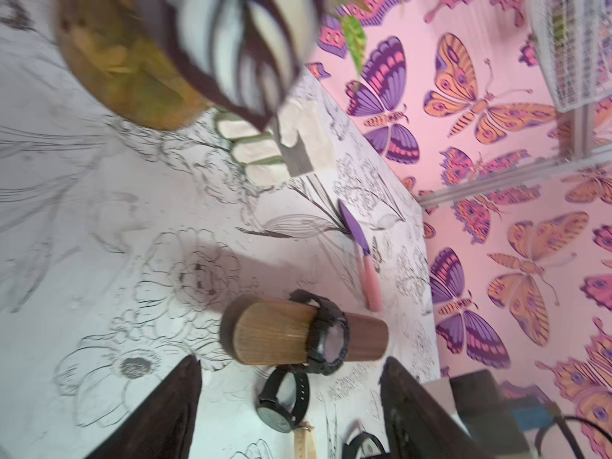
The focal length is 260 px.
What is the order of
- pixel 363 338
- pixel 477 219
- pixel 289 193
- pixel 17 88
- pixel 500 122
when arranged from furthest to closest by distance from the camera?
pixel 477 219, pixel 500 122, pixel 289 193, pixel 363 338, pixel 17 88

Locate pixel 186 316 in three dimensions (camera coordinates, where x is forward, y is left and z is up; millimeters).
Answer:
(241, 114, -78)

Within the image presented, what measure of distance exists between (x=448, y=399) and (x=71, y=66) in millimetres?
365

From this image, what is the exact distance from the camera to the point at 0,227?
159mm

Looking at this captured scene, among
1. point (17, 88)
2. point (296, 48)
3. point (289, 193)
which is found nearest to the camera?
point (296, 48)

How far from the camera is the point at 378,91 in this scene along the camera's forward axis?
60.3cm

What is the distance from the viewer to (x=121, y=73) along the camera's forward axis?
19.7 centimetres

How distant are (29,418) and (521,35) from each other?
804mm

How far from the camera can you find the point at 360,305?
484 mm

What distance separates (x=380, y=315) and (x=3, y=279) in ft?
1.735

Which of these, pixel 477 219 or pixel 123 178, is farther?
pixel 477 219

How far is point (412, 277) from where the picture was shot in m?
0.727

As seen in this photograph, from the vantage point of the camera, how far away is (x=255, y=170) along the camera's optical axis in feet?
1.105

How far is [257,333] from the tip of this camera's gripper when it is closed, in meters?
0.113

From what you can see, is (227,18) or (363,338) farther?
(363,338)

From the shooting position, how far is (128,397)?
0.640 ft

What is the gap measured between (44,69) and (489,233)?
3.261 feet

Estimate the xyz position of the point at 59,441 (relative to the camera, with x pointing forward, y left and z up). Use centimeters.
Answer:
(16.2, 16.3, -13.1)

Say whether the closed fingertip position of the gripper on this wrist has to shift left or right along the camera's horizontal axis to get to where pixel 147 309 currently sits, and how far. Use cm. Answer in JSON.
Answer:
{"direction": "left", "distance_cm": 13.3}

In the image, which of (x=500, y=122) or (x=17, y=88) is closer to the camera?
(x=17, y=88)

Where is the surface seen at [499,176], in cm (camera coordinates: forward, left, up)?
(82.5, -59.5, 15.3)

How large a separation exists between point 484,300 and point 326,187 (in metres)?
0.608

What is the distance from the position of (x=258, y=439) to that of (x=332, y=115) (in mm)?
537

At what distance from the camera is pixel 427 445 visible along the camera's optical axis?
7.7 cm

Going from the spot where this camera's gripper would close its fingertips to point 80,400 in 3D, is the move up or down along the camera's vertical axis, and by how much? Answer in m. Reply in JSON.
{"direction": "down", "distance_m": 0.064}

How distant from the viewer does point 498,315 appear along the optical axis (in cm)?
73.1

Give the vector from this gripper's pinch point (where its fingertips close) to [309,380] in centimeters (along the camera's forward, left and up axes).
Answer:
(25.1, -0.8, -14.0)
